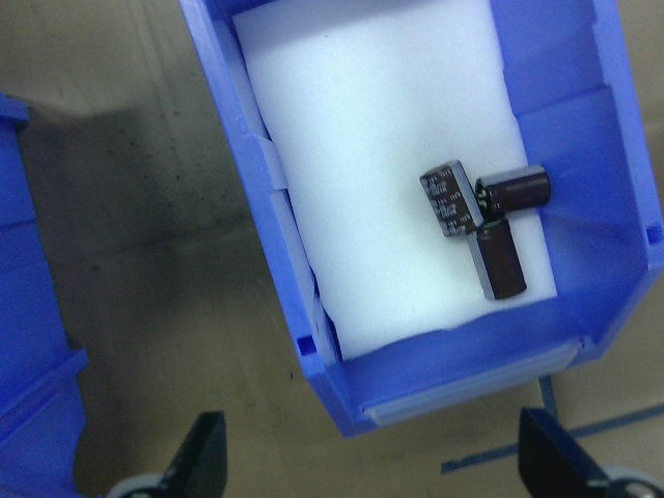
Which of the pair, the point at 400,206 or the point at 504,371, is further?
the point at 400,206

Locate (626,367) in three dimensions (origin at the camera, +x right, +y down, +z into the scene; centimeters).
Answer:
(24.6, 10.2, 40.7)

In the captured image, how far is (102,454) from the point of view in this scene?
0.398 m

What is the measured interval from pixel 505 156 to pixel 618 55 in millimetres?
111

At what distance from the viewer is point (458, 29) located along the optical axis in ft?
1.099

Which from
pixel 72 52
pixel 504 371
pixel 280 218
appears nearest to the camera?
pixel 280 218

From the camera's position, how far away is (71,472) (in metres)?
0.352

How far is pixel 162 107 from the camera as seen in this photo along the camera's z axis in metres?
0.357

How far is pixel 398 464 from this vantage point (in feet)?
1.351

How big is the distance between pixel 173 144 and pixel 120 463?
26.7 centimetres

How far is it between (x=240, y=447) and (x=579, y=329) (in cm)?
28.1

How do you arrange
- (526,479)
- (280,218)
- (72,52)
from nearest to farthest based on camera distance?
(526,479) → (280,218) → (72,52)

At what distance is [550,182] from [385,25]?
0.157 metres

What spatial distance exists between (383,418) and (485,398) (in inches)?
5.10

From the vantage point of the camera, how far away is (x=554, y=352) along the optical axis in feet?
1.015

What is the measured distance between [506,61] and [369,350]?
0.755 ft

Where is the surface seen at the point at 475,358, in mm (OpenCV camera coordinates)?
(95, 75, 327)

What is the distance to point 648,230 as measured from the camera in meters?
0.259

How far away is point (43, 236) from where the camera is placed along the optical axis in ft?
1.205

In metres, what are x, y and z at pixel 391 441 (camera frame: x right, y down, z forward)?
(0.047, 0.164, 0.408)

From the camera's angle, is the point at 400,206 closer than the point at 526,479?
No

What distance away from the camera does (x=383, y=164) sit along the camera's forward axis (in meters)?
0.349
